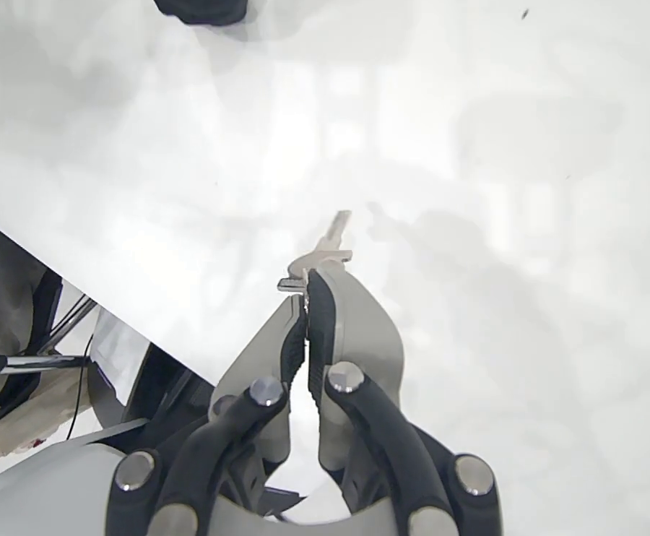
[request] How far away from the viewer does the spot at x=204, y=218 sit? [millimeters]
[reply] Around 236 millimeters.
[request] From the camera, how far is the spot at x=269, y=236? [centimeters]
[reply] Around 22.9 centimeters.
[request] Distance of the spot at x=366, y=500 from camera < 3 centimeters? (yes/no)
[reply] No.
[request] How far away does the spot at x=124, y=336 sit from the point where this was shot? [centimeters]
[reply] Around 63.7 centimeters.
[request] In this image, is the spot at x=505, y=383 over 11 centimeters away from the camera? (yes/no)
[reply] Yes.
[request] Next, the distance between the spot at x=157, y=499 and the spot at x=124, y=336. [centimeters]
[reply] Around 68.1 centimeters.
